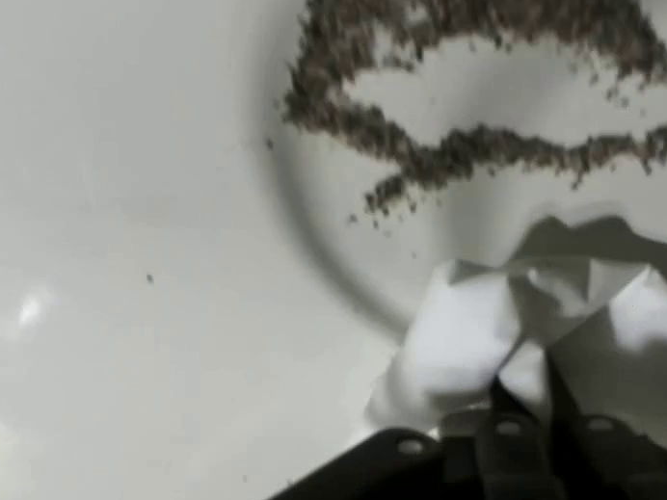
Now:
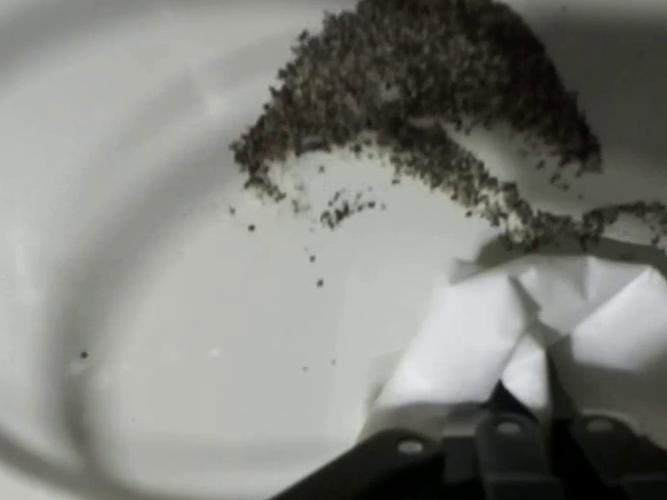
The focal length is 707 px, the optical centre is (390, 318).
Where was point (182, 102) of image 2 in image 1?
[215, 43]
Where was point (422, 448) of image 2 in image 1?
on the gripper
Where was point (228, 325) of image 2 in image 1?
[270, 254]
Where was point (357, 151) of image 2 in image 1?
[387, 79]
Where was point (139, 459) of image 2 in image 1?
[200, 371]
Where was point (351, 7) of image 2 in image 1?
out of view
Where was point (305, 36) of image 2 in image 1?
out of view
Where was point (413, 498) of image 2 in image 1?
on the gripper
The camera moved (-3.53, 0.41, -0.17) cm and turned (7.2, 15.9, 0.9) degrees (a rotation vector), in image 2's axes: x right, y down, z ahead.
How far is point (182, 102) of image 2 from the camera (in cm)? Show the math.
Match in image 1: (215, 43)
Lens distortion: small
With the camera's turn undone = (215, 43) rotated by (-7.2, -15.9, -0.9) degrees = (-6, 121)
Parallax in x = -6 - 182 = -188 px
Pixels from centre = -6 - 390 = -396 px
Depth = (focal length * move right - pixels from centre * move ahead) / parallax = (707 * (-3.53) - (-396) * (-0.17)) / (-188) = (-2495.71 - 67.32) / (-188) = -2563.03 / (-188) = 13.6 cm
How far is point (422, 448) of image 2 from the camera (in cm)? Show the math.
Match in image 1: it moves with the camera, so can't triangulate
Depth ≈ 12.1 cm
